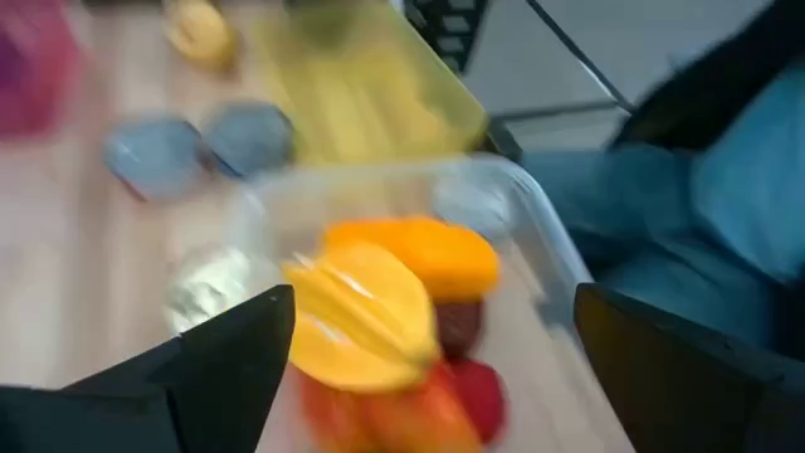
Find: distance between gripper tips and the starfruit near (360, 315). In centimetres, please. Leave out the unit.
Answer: 9.5
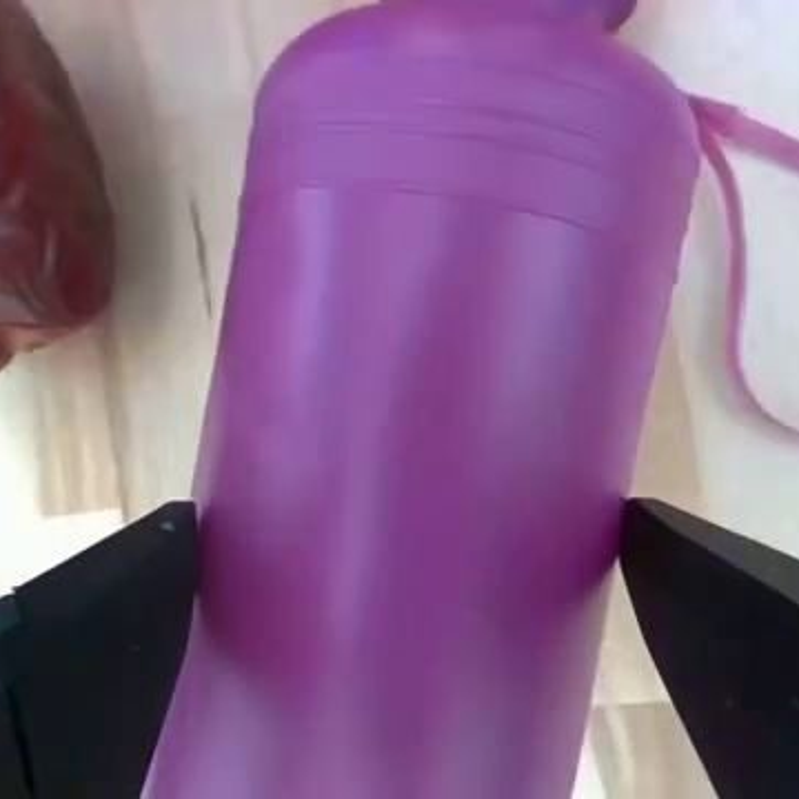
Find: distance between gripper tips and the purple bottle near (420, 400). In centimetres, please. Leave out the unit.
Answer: 2.9
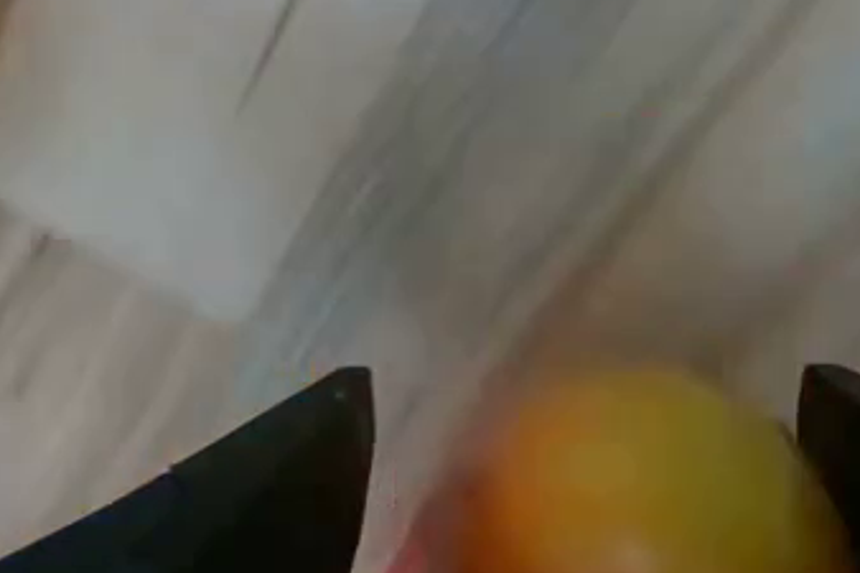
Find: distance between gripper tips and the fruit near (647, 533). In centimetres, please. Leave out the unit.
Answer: 2.9
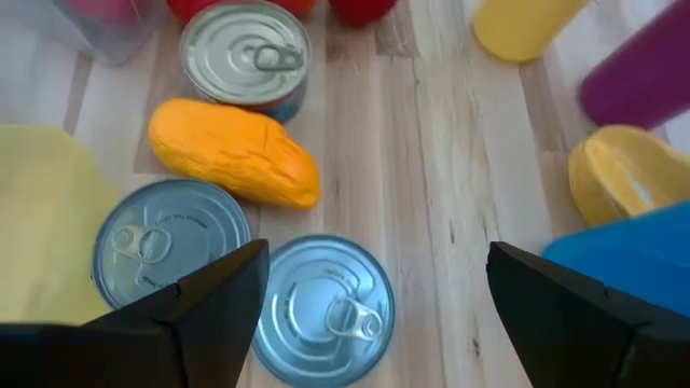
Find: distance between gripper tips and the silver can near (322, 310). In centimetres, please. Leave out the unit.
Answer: 10.4
